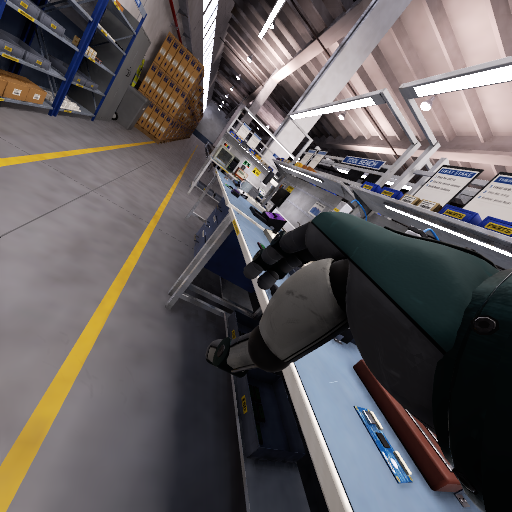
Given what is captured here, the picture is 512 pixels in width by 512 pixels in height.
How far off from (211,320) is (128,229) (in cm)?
115.2

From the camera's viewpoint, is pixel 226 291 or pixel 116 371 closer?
pixel 116 371

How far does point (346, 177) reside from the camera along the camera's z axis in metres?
2.29

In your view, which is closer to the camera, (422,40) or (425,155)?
(425,155)

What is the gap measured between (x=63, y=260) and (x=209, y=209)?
11.723 feet

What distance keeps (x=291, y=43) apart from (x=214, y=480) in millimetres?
15447

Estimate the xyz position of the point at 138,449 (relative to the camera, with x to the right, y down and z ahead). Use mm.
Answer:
(-466, 768, 884)

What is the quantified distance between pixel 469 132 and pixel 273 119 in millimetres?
19460

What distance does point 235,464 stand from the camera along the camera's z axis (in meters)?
1.08

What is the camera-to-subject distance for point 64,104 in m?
3.13

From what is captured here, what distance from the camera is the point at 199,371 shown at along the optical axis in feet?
4.48

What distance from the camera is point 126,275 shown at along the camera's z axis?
1.59 meters

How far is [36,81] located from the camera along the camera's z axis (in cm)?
316.2

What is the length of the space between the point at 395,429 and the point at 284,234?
591mm

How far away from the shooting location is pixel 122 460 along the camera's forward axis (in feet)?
2.72

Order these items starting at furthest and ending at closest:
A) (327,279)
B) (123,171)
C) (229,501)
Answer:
(123,171), (229,501), (327,279)

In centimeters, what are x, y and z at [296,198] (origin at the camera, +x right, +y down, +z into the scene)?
(47.3, -67.1, 260.2)

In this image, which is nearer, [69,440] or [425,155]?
[69,440]

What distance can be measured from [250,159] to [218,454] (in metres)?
5.21

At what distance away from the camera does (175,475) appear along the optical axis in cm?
89.8

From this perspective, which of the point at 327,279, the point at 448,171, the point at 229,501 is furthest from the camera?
the point at 448,171

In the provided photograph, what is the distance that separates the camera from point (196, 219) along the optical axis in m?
3.64

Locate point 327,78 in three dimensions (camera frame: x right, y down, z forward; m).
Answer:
(1.630, -4.045, 5.079)
